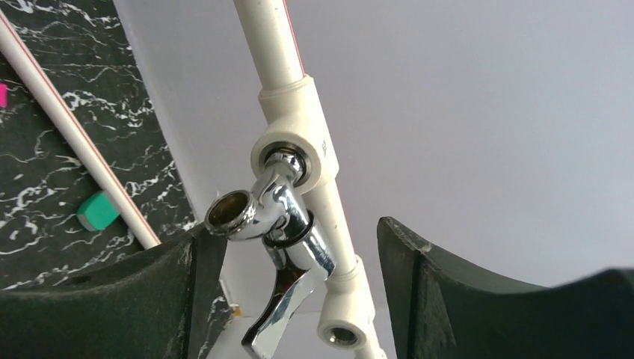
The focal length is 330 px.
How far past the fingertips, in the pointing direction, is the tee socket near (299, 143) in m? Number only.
0.038

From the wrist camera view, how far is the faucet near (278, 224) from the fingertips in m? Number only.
0.015

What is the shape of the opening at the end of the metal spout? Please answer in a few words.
Round

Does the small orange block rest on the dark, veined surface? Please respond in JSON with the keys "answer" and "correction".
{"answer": "There is no orange block there, but a small green block rests on the dark, veined surface.", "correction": "The block is green, not orange."}

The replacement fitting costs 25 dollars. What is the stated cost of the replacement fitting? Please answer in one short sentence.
The replacement fitting costs 25 dollars.

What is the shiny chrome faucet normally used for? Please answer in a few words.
Controlling the flow of water

